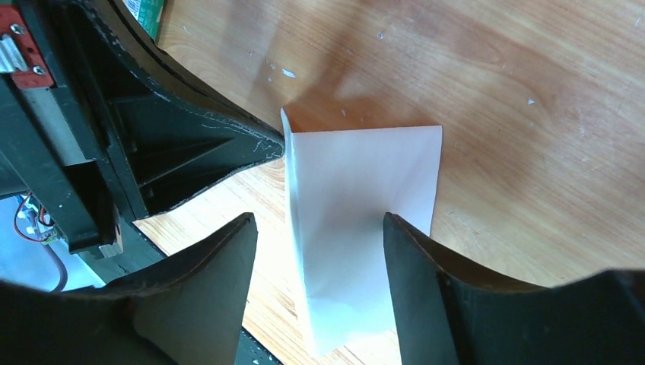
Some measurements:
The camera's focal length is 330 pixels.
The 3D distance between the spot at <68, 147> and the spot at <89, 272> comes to 376 mm.
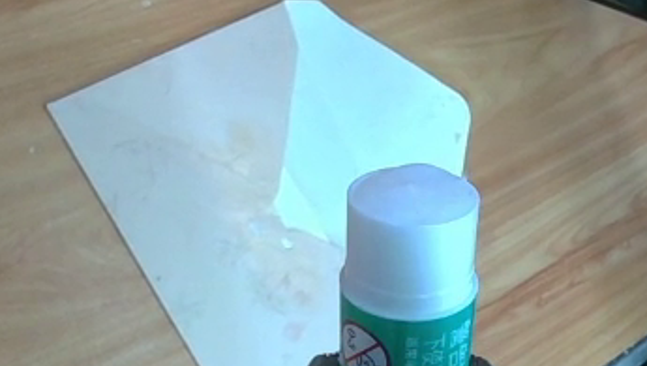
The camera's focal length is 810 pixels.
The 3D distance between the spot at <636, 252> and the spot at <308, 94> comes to 229 mm.
